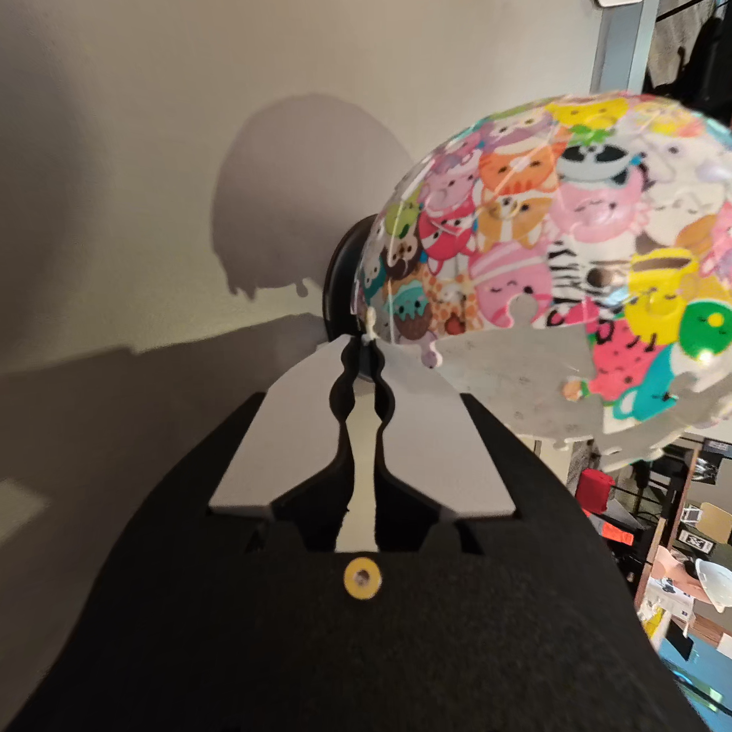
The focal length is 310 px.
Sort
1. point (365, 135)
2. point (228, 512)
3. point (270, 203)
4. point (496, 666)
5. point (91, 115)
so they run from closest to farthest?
1. point (496, 666)
2. point (228, 512)
3. point (91, 115)
4. point (270, 203)
5. point (365, 135)

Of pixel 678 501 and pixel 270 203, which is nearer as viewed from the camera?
pixel 270 203

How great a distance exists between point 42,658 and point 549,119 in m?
0.215

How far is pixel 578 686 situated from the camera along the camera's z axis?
39mm

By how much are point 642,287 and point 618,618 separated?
0.191ft

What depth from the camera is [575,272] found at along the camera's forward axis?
0.206ft

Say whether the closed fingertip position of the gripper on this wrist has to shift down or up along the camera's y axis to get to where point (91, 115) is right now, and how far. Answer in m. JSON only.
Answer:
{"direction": "up", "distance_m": 0.059}

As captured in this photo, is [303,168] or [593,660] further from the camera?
[303,168]

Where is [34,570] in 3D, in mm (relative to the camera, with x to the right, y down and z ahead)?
(-102, 63, 95)

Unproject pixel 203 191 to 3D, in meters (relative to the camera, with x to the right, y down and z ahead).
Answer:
(-0.056, -0.060, 0.105)

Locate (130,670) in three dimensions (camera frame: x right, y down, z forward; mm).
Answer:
(-31, 40, 40)

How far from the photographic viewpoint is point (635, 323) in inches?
2.41

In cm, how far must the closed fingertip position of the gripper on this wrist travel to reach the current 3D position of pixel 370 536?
13.6

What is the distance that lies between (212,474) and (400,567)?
4.5cm

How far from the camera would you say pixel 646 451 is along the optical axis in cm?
8.7

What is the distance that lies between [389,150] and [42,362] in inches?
6.41

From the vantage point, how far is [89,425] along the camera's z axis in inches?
3.82

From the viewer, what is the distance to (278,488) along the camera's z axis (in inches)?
2.61

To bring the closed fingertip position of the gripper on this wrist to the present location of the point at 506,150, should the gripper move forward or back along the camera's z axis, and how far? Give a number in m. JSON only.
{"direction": "back", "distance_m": 0.070}

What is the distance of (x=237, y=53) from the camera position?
0.104 metres

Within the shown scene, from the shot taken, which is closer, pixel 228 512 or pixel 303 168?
pixel 228 512

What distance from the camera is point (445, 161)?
8.4cm

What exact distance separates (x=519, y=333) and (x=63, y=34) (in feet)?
0.449

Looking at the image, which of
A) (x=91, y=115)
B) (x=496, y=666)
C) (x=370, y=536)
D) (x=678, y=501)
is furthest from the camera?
(x=678, y=501)

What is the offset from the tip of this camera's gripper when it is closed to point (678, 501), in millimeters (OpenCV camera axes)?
(3006, 1314, 2811)

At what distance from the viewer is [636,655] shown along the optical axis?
0.045 metres

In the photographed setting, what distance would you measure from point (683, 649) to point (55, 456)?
16.114ft
